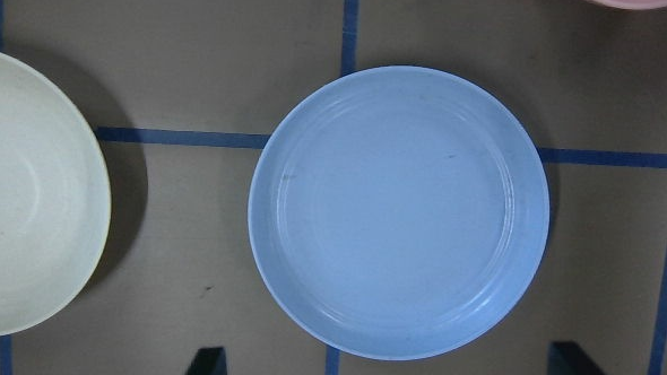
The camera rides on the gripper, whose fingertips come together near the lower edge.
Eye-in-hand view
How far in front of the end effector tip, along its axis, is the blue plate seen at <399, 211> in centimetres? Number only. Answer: 20.6
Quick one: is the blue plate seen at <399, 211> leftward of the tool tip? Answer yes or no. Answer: no
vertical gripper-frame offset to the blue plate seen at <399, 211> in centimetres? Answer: 0.8 up
